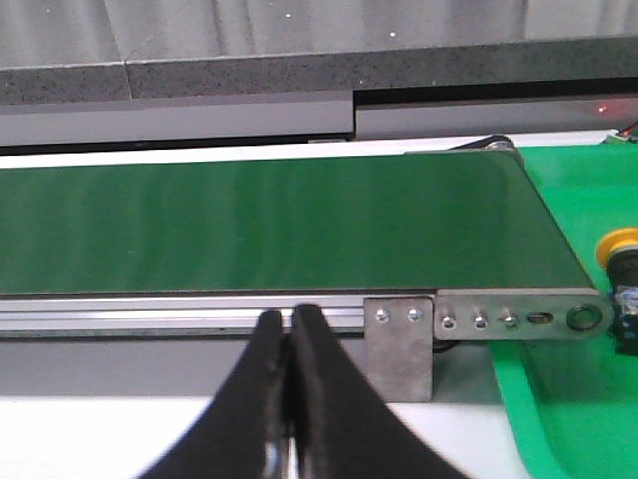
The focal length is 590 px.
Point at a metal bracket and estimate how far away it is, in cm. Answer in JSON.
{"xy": [401, 342], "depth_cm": 28.6}
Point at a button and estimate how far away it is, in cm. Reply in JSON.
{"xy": [631, 275], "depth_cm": 33.5}
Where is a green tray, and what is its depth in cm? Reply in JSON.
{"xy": [616, 423], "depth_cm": 28.1}
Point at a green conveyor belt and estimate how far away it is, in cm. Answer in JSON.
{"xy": [215, 223], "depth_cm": 34.9}
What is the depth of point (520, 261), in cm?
29.2
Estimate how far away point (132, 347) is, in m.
0.358
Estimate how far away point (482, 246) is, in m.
0.306
